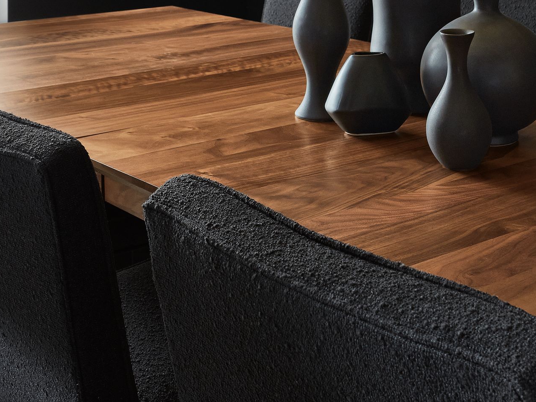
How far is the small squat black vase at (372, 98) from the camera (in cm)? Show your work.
Endpoints: (324, 105), (409, 105)
Actual span ≈ 13.1 cm
Span in pixels = 409 − 324 = 85 px
Focal length ≈ 1050 px
Depth = focal length × actual span ÷ span in pixels = 1050 × 13.1 ÷ 85 = 161.8 cm
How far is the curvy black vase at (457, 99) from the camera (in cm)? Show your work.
Endpoints: (459, 29), (459, 170)
Actual span ≈ 19.4 cm
Span in pixels = 170 − 29 = 141 px
Depth = focal length × actual span ÷ span in pixels = 1050 × 19.4 ÷ 141 = 144.5 cm
